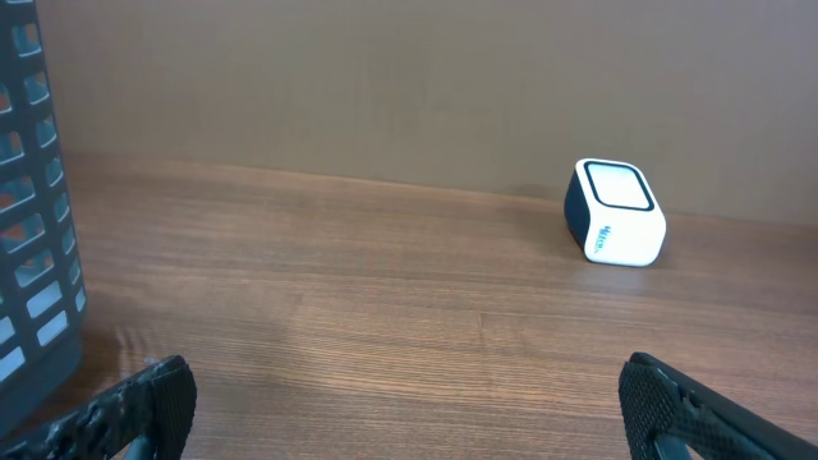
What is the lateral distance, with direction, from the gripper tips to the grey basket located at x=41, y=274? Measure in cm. left 20.6
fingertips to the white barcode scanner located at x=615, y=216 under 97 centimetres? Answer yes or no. yes
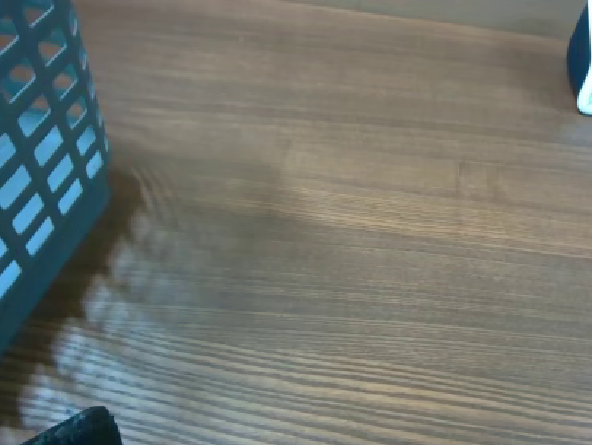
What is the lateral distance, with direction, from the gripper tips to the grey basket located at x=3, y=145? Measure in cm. left 19.3
